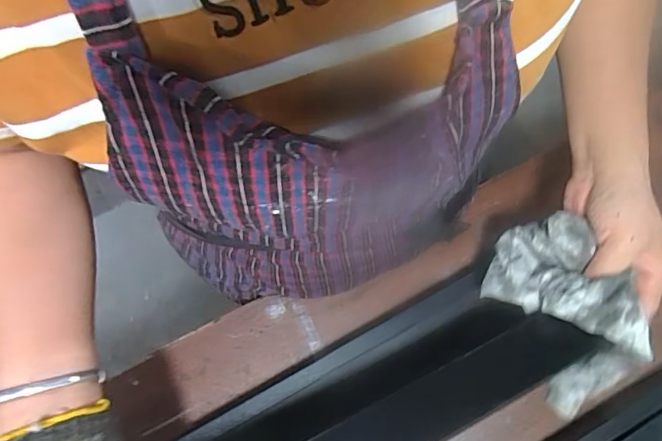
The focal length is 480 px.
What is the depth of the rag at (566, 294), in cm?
36.0
